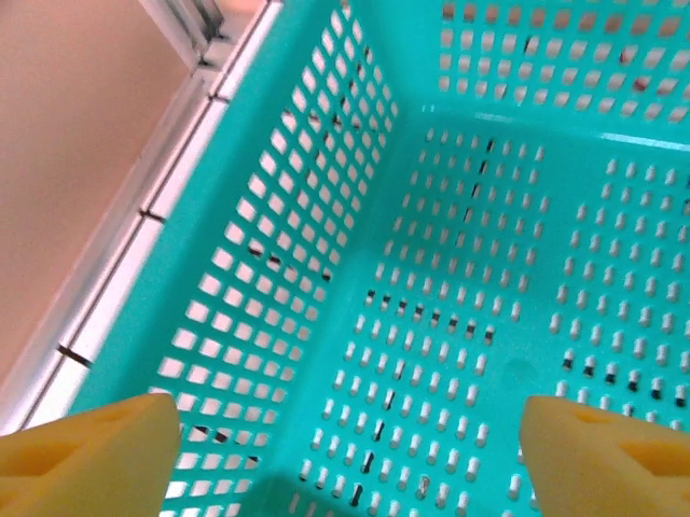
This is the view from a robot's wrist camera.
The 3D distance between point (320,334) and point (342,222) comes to 2 inches.
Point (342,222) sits 9 inches from the camera.
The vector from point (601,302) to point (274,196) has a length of 6 inches.
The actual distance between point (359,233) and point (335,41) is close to 4 inches.
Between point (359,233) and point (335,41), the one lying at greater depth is point (359,233).
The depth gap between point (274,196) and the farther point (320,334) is 1 inch.
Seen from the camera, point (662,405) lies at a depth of 7 inches.
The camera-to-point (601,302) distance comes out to 8 inches.
